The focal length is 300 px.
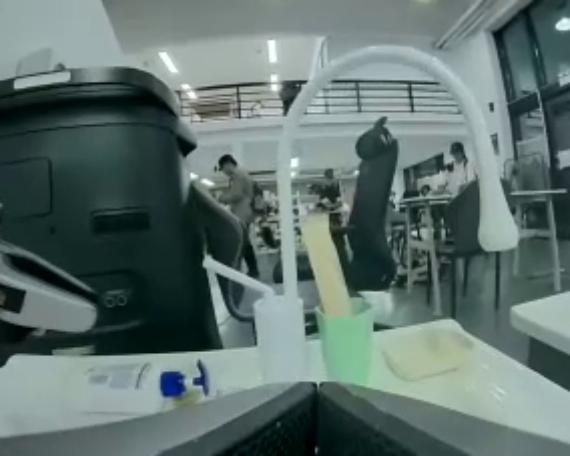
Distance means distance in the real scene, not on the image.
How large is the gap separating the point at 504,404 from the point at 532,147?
5.921 m

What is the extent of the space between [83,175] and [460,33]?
726.3cm

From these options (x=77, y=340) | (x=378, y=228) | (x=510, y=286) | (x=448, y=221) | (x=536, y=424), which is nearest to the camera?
(x=536, y=424)

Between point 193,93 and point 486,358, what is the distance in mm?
7168

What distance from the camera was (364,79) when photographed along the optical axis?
5.994 m

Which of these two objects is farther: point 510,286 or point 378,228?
point 510,286

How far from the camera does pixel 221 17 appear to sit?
5.344 m

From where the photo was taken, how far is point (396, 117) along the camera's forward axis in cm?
592.8

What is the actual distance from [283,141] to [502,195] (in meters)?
0.213

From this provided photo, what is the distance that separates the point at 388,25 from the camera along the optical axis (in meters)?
5.542

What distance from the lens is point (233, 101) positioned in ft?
20.801

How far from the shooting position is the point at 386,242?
130.9 centimetres

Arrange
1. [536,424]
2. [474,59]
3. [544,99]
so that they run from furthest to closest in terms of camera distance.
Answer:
[474,59], [544,99], [536,424]

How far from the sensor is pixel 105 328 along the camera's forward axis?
0.587 metres

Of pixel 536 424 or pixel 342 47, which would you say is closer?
pixel 536 424

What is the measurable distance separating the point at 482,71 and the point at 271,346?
683.2 centimetres

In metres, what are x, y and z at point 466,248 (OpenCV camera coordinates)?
(0.968, 0.104, 1.447)

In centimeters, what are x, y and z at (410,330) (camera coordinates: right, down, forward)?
(18.1, 14.9, 40.2)

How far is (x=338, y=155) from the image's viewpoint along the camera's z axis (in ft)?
19.832

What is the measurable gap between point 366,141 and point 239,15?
17.970 feet

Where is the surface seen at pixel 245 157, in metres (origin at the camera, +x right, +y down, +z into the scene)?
(-0.804, -1.429, 6.099)

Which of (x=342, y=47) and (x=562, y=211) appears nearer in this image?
(x=562, y=211)

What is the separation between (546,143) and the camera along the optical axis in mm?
3867
